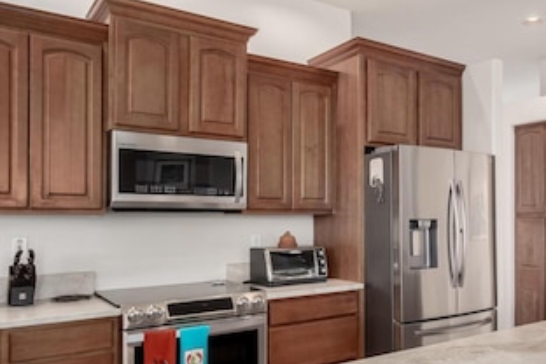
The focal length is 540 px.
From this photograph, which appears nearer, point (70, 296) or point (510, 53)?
point (70, 296)

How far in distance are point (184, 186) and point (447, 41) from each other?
9.86 ft

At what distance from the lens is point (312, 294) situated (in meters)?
3.26

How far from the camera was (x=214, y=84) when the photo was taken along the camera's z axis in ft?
10.8

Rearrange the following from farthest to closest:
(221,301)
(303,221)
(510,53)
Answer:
(510,53) > (303,221) > (221,301)

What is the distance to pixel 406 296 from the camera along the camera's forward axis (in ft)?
10.7

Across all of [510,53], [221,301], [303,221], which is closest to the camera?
[221,301]

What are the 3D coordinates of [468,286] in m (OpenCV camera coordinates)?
(1.32, 0.71, 3.49)

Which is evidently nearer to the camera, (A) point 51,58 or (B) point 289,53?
(A) point 51,58

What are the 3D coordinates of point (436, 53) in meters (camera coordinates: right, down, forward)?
(1.67, -1.32, 5.30)

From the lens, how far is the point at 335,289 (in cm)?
333

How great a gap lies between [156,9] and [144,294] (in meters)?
1.53

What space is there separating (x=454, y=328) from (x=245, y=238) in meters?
1.51

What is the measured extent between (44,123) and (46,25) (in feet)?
1.62

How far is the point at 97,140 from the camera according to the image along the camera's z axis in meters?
3.06

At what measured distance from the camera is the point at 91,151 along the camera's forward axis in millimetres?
3052

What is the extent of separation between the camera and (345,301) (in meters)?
3.39

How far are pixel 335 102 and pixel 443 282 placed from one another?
4.72 feet

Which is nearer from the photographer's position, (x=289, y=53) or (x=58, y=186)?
(x=58, y=186)

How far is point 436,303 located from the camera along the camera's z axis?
337 centimetres

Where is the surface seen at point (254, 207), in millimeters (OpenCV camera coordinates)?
(-92, 157, 3471)

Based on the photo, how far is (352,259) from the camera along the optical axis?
3578mm

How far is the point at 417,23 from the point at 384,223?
2.00 m
